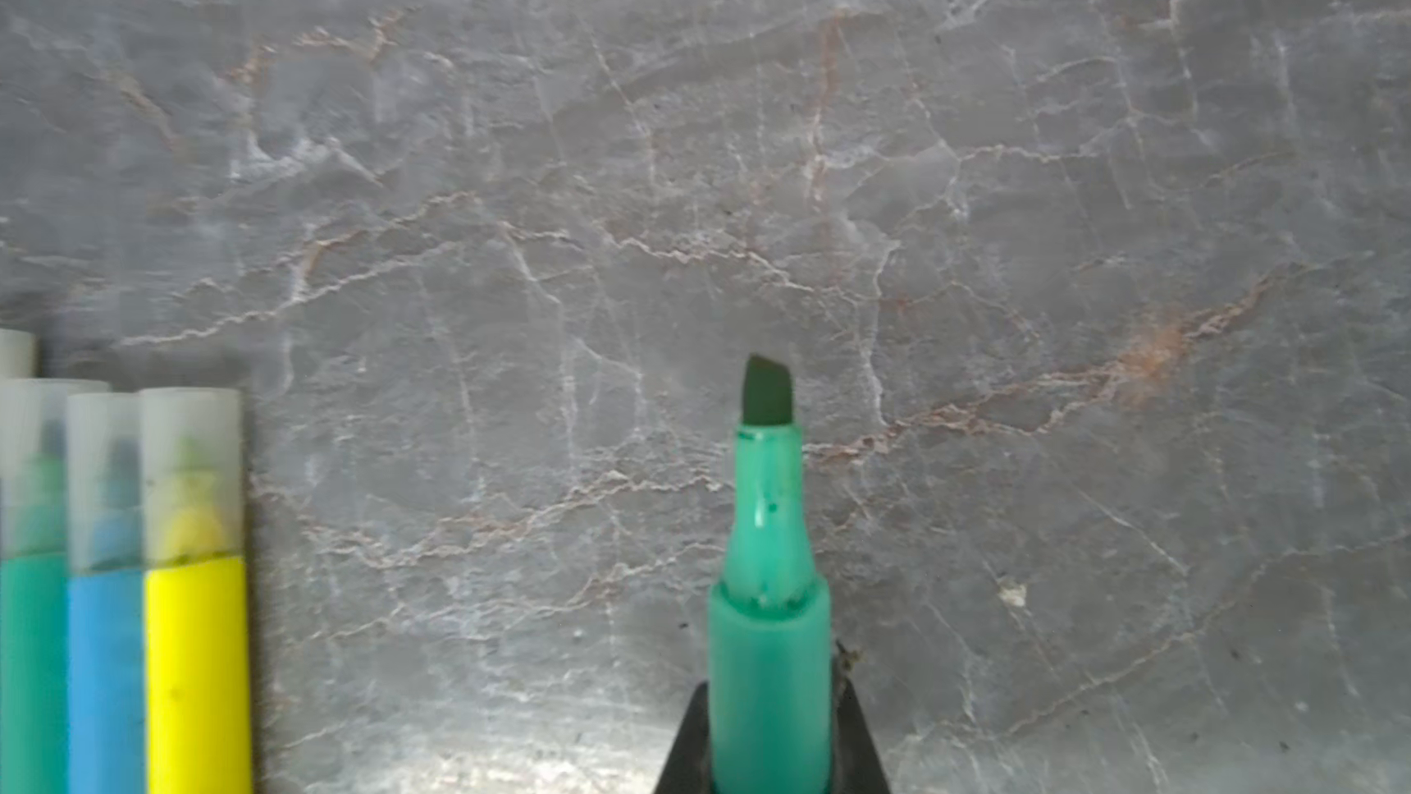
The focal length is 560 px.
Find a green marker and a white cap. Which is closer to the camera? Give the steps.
Green marker: pixel (752, 777), depth ~ 7.1 cm
White cap: pixel (189, 417), depth ~ 12.1 cm
Depths: 7.1 < 12.1
Answer: green marker
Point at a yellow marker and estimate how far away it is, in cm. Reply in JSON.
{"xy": [194, 585], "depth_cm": 11.8}
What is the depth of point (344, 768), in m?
0.125
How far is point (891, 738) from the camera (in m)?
0.121
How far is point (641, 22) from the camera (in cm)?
13.1
